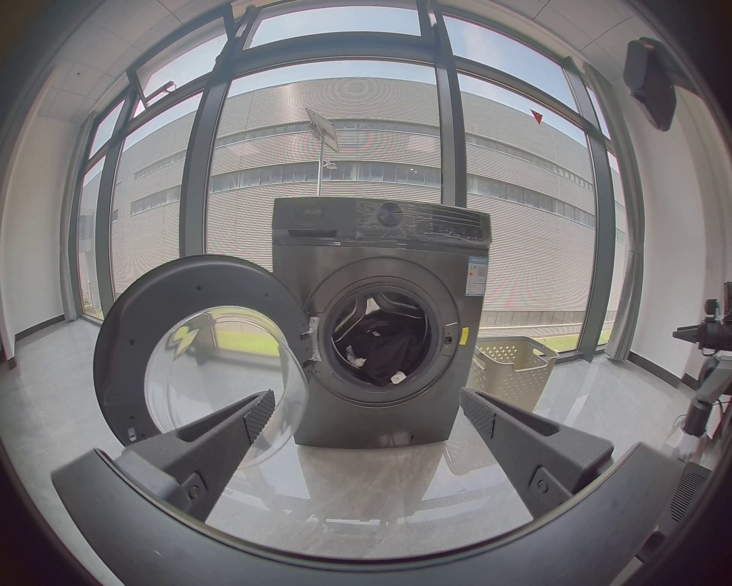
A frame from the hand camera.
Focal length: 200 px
- greater camera distance (the spot at (514, 266), the spot at (427, 246)): the spot at (514, 266)
- greater camera distance (the spot at (293, 283), the spot at (442, 451)): the spot at (442, 451)
- the spot at (370, 235) z-depth: 46.5 centimeters
- depth of the spot at (458, 232): 47.1 centimeters
